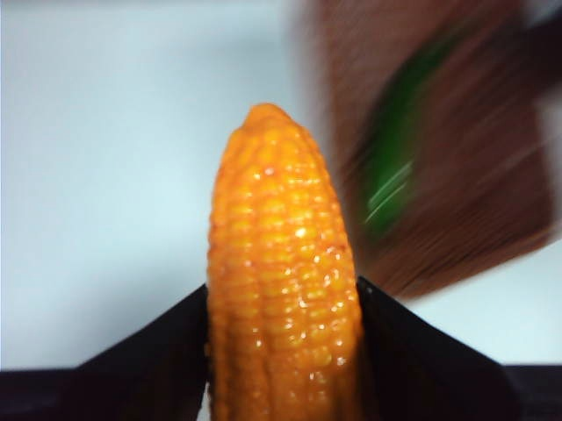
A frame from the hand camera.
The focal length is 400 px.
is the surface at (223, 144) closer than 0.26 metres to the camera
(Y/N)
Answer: N.
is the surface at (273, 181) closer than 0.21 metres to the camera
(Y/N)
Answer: Y.
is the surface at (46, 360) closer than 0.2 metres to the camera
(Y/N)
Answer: N.
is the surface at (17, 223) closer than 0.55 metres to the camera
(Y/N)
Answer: Y.
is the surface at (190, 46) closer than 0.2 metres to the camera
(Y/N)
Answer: N.
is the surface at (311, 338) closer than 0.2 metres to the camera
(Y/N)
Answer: Y.
